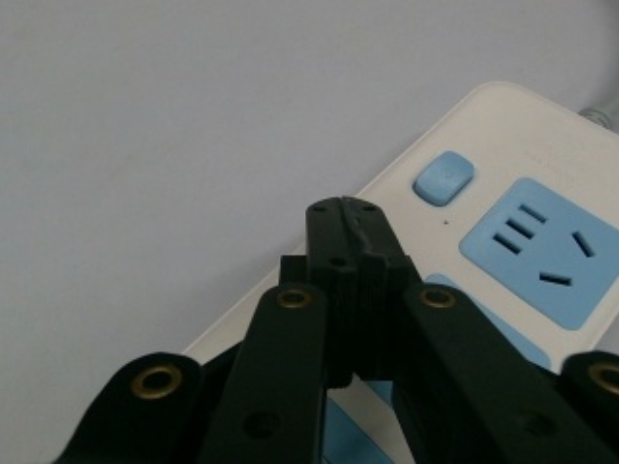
Point (x=546, y=78) vs point (x=10, y=273): is the first one farther from the camera? Answer yes or no.
Yes
Is point (x=209, y=99) less than 45 cm away from where the picture was taken? Answer yes or no.
Yes
Along the viewing direction, how far away is point (x=401, y=132)? I need it in cm.
Approx. 17.0 cm
